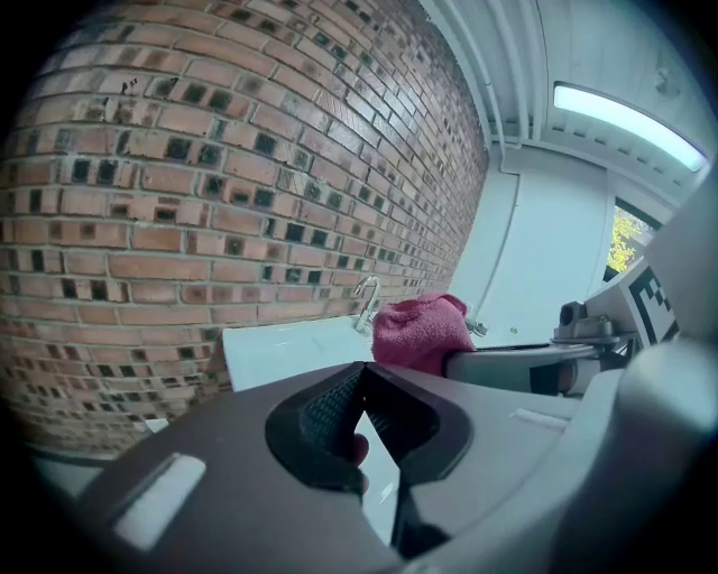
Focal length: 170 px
distance camera the surface at (268, 288)
I need it in feet. Number only. Answer: 1.4
At what distance from the camera does the surface at (515, 274) appear (feet)? Number only. Answer: 4.1
How far does the surface at (398, 293) lie from the point of view of this shot (feet)? Number only. Answer: 3.1
Estimate how far from the lens the surface at (500, 322) is. I need it in feet. Number only. Answer: 4.4
Measure how far the surface at (500, 322) and the surface at (268, 288) are from each other. I need it in feet. Number only. Answer: 6.1
